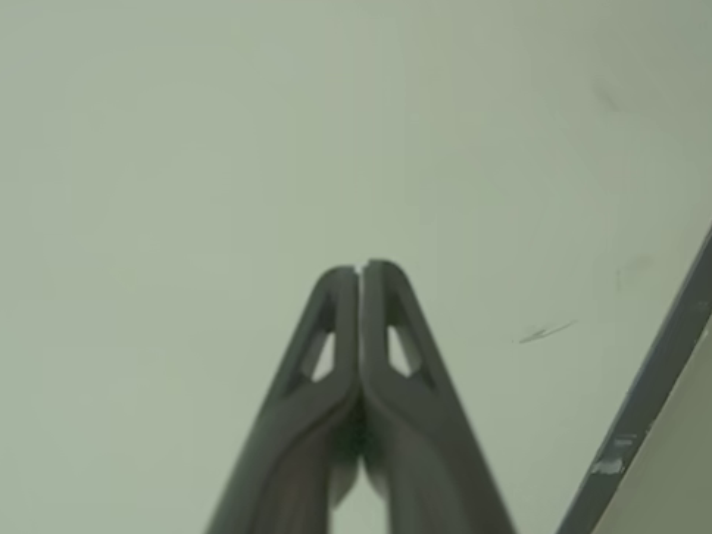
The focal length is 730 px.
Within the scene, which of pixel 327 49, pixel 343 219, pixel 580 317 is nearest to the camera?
pixel 327 49

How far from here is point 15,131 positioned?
0.535 meters

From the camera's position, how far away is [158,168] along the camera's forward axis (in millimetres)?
571

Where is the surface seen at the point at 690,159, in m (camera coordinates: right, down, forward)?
(0.282, -0.091, 0.629)

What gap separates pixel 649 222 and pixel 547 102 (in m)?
0.167

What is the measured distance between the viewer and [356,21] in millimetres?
520

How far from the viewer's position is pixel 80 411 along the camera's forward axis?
72.0 centimetres

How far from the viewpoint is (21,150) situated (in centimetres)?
54.5

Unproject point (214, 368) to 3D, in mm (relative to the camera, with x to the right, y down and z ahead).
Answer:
(-139, 100, 709)

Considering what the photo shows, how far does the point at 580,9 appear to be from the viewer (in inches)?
21.09

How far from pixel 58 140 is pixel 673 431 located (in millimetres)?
672

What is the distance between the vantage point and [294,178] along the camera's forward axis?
59.2cm

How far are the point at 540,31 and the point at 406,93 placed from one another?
0.107m

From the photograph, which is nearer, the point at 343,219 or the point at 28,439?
the point at 343,219

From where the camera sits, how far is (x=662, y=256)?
69.1cm

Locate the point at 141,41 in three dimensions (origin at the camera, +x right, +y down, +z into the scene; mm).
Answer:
(-152, -159, 509)

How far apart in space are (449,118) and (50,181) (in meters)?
0.317

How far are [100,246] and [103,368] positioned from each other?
0.143 meters

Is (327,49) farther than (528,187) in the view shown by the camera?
No

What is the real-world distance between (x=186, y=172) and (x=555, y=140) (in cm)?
29.9

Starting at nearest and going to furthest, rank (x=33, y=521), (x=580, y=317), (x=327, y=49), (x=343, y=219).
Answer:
(x=327, y=49), (x=343, y=219), (x=580, y=317), (x=33, y=521)

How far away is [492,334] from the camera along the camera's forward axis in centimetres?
72.7

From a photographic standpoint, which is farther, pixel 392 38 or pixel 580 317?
pixel 580 317
